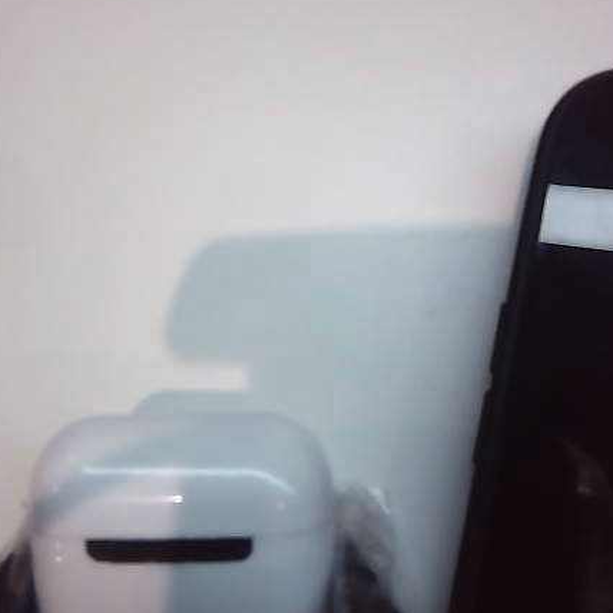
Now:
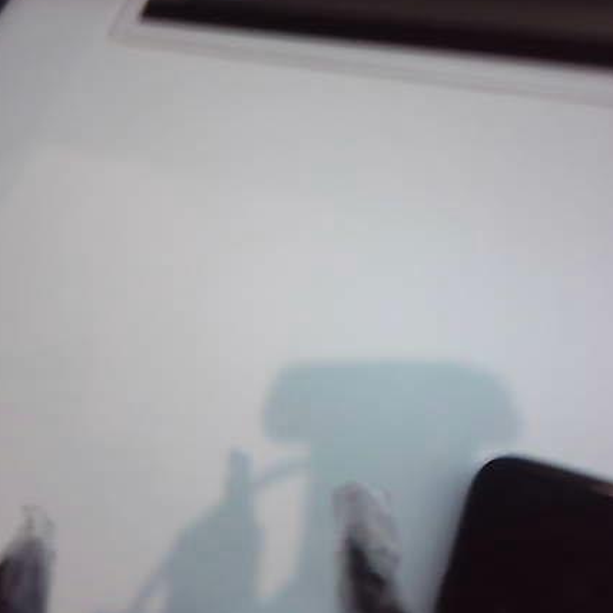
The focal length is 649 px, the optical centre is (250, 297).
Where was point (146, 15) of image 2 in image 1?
out of view
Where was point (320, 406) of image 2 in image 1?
[259, 104]
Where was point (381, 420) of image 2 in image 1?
[363, 104]
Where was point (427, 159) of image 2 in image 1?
out of view
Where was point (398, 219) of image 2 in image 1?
out of view
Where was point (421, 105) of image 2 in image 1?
out of view
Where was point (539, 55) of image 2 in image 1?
out of view
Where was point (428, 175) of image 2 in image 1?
out of view
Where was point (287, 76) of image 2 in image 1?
out of view
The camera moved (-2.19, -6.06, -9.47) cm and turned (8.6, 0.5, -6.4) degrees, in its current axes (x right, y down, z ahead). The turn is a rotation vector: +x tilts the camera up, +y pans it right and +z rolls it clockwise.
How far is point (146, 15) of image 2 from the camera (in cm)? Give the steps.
Match in image 1: out of view, so can't triangulate
Estimated depth ≈ 36.4 cm
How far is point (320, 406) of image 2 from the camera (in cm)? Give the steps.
Match in image 1: (259, 104)
Lens distortion: small
Corrected for the turn = (259, 104) rotated by (-8.6, -0.5, 6.4) degrees = (269, 208)
Parallax in y = 208 - 406 = -198 px
Pixels from centre = 208 - 297 = -89 px
Depth = (focal length × move down - pixels from centre × move ahead) / parallax = (649 × (-6.06) - (-89) × (-9.47)) / (-198) = (-3932.94 - 842.83) / (-198) = -4775.77 / (-198) = 24.1 cm
